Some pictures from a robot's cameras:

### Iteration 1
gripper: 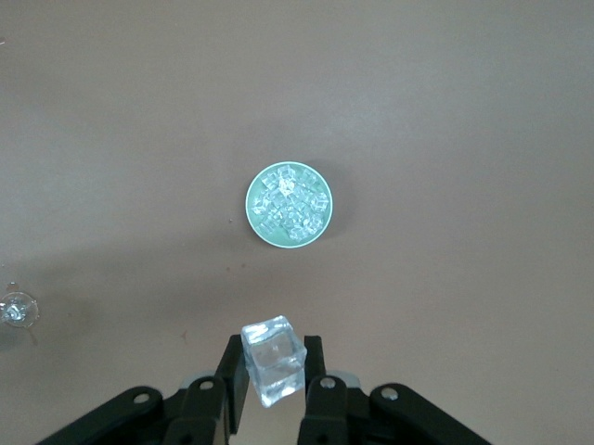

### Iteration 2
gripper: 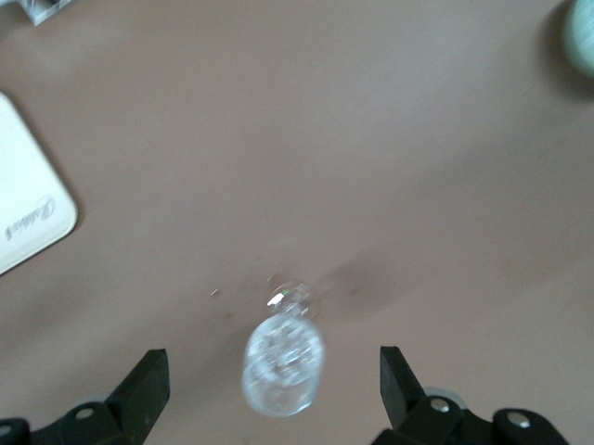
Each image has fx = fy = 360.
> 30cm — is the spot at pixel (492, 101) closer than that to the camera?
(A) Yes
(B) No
(B) No
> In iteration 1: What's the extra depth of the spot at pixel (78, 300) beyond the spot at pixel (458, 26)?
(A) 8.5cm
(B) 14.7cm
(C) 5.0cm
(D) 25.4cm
(A) 8.5cm
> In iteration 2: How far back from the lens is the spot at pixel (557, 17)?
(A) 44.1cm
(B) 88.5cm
(A) 44.1cm
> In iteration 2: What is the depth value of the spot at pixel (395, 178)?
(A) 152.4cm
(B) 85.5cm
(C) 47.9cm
(C) 47.9cm
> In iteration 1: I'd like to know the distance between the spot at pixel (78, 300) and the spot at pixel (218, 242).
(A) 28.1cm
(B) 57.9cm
(A) 28.1cm
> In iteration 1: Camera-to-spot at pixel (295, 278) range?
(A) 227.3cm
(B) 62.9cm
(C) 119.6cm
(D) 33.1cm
(B) 62.9cm
